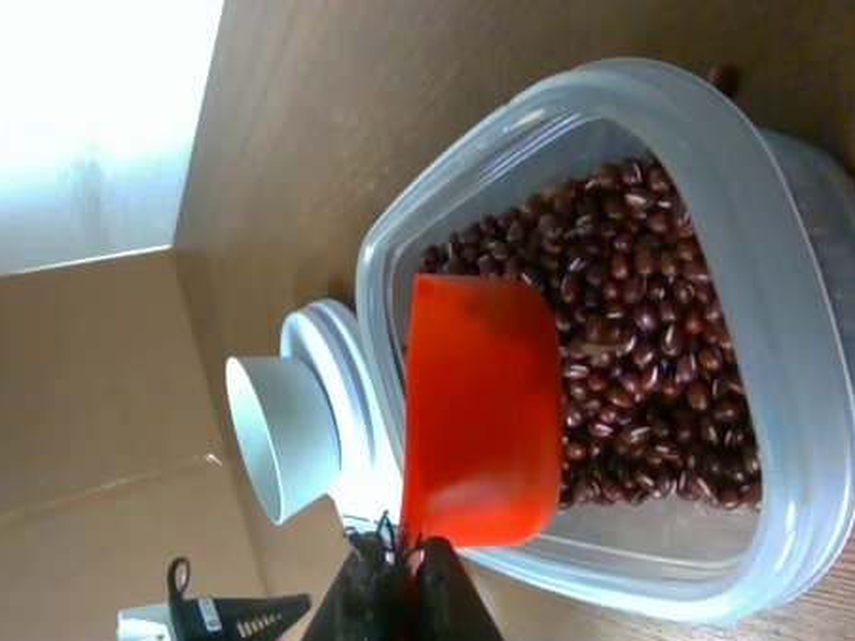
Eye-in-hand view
- gripper opening for the bright orange-red plastic scoop @ 484,370 (metres): 0.031
- viewer distance to the bright orange-red plastic scoop @ 484,370 (metres): 0.119
- the bright orange-red plastic scoop @ 484,370 real-world length (metres): 0.053
